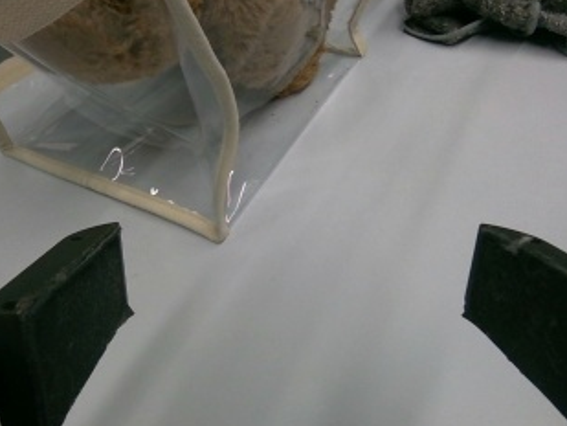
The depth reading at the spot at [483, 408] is 18.6 cm.
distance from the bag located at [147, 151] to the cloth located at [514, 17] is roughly 34.4 cm
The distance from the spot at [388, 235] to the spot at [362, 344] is 7.2 cm.
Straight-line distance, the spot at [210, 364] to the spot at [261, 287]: 5.1 cm.
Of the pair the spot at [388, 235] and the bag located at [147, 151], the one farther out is the bag located at [147, 151].
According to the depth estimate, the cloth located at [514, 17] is 36.8 cm from the camera.
